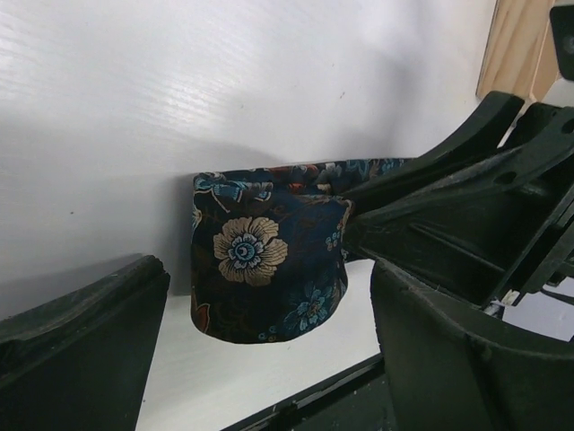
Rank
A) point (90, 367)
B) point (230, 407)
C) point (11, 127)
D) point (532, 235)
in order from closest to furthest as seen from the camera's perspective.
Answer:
point (90, 367)
point (11, 127)
point (532, 235)
point (230, 407)

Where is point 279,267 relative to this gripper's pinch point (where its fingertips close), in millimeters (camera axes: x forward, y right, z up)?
(-11, 5, 0)

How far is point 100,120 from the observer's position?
12.9 centimetres

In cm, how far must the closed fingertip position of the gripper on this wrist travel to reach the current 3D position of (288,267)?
1.3

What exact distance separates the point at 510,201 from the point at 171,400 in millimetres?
183

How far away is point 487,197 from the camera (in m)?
0.18

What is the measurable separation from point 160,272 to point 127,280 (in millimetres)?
28

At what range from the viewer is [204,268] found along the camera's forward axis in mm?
141

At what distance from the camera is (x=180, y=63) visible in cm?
14.7

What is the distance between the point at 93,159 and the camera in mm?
130

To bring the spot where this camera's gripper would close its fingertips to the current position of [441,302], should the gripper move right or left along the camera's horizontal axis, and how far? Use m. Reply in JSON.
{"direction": "right", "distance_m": 0.046}

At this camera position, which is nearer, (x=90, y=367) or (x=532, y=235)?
(x=90, y=367)

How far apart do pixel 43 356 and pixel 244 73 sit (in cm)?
13.7

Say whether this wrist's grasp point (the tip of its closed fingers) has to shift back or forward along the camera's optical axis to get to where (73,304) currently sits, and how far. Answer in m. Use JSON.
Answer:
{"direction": "back", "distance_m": 0.056}

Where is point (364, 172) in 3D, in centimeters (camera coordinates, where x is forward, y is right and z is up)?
(25.2, 5.0, 2.7)

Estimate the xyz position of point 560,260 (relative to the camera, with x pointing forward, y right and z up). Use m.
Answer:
(0.186, 0.130, -0.022)

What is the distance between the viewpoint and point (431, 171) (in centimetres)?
21.6

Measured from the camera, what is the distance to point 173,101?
148 millimetres

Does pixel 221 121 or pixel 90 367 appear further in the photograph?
pixel 221 121

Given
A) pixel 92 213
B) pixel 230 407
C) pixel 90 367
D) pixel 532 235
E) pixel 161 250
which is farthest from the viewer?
pixel 230 407

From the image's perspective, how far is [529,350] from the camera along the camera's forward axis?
0.206ft

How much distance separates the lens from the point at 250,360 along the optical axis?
8.50 inches

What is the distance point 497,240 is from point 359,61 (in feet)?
0.42

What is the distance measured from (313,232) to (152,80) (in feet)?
0.26

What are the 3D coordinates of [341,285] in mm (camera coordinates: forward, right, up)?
(163, 23, -29)

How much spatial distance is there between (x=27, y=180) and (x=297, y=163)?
12.9 cm

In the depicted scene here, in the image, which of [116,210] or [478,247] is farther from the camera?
[478,247]
